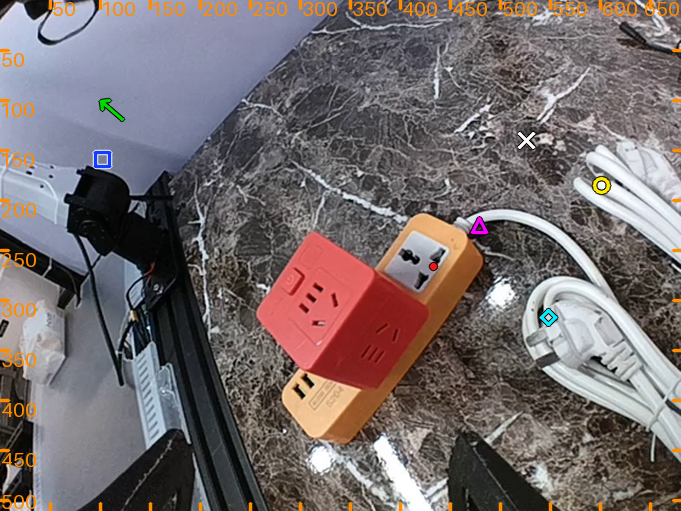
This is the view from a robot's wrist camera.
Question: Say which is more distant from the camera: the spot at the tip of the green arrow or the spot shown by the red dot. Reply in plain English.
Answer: Probably the spot at the tip of the green arrow.

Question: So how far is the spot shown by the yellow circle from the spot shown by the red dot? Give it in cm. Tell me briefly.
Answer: About 11.0 centimetres apart.

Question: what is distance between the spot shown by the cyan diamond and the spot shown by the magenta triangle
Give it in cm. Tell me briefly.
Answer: About 10.2 centimetres, straight-line.

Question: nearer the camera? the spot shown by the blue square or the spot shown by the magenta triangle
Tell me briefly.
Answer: Looks like the spot shown by the magenta triangle.

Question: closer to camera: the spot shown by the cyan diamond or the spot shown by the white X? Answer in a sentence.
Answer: That's the spot shown by the cyan diamond.

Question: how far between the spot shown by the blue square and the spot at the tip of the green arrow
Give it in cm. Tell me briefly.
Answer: Estimated: 10.2 centimetres.

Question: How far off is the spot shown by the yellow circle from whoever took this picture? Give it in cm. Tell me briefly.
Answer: About 19.3 centimetres from the camera.

